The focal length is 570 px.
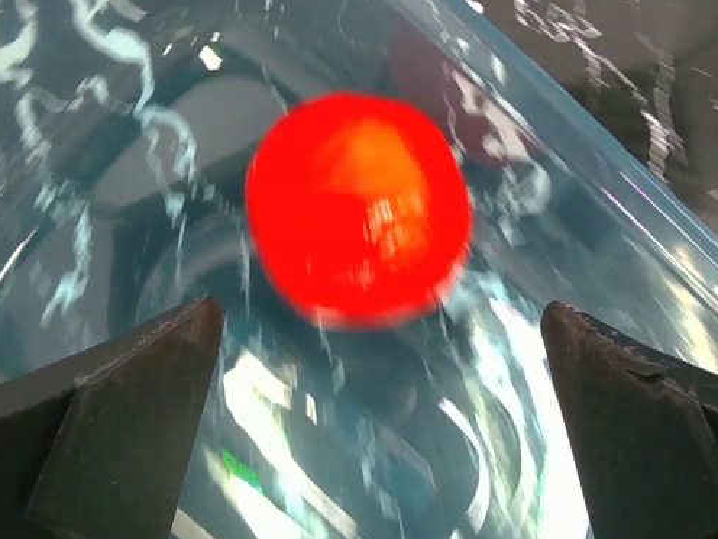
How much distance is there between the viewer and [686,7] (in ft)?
0.746

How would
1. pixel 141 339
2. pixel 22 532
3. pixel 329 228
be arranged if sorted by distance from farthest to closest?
pixel 329 228, pixel 141 339, pixel 22 532

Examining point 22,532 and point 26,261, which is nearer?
point 22,532

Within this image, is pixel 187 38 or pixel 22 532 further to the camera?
pixel 187 38

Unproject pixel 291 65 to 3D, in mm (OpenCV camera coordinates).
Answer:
(-28, -84, 232)

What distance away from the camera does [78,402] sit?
8.7cm

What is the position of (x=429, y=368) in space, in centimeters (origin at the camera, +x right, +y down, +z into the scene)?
(2.9, 4.1, 23.6)

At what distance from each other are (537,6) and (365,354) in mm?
163

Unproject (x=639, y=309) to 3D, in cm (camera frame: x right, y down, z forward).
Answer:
(11.9, 1.7, 23.3)

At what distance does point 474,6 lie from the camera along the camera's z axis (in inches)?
9.03

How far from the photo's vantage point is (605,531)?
4.30 inches

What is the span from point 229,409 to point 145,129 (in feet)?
0.395

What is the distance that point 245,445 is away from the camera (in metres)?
0.239

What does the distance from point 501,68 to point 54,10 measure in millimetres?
187

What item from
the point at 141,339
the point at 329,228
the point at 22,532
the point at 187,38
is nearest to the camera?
the point at 22,532

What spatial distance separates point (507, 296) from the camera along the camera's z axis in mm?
234

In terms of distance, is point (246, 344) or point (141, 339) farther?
point (246, 344)

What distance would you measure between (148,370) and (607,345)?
0.293ft

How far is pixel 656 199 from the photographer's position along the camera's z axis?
23.1 centimetres

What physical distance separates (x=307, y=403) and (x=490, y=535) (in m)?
0.095

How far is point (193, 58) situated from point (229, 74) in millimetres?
16

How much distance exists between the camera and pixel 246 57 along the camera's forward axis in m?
0.232

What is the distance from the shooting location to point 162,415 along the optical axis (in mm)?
118
